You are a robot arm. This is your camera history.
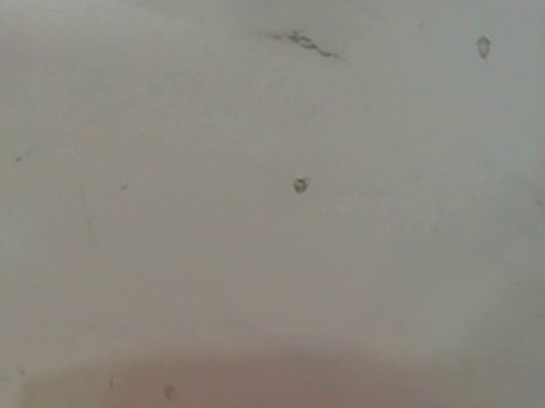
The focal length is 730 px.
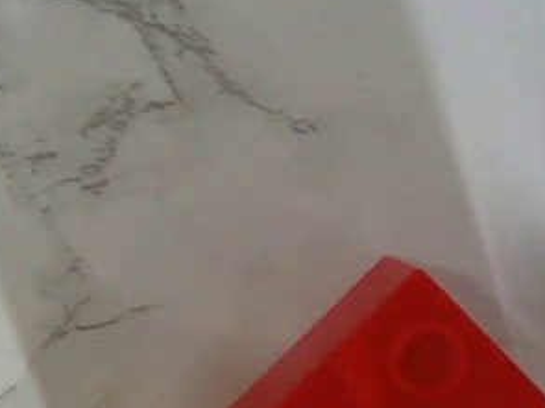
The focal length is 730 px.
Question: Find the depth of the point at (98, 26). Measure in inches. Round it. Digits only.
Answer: 4

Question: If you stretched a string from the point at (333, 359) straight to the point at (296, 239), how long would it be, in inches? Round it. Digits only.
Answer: 1

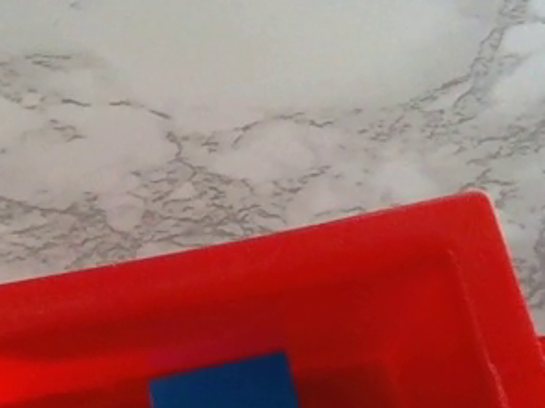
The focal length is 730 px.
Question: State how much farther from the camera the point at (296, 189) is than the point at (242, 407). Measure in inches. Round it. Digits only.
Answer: 2

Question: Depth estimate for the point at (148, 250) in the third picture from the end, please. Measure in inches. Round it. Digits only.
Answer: 5

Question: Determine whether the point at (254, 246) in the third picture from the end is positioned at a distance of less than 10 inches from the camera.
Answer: yes

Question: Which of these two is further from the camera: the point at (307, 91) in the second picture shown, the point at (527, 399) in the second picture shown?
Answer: point at (307, 91) in the second picture shown

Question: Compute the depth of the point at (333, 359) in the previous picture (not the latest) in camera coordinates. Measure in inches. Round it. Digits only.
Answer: 4

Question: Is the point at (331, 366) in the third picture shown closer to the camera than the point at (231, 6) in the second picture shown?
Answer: no

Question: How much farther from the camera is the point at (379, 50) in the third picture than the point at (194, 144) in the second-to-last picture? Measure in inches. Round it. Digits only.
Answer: 5

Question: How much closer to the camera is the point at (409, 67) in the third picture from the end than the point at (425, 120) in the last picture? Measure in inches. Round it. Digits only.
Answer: 4

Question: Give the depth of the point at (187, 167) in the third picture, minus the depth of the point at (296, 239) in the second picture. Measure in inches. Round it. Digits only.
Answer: 4

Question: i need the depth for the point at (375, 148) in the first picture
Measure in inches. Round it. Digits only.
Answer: 5

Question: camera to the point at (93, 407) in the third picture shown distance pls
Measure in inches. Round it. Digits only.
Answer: 7

